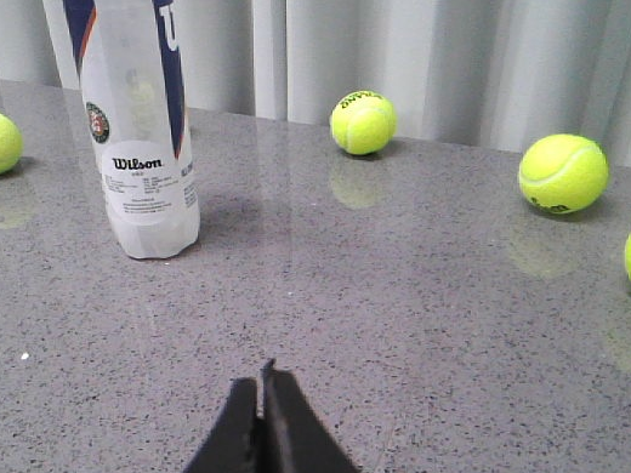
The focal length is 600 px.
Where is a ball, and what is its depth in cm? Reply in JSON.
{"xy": [563, 170], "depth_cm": 48.6}
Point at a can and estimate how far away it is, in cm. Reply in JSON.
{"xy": [120, 18], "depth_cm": 36.9}
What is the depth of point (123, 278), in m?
0.464
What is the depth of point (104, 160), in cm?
43.4
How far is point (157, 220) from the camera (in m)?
0.457
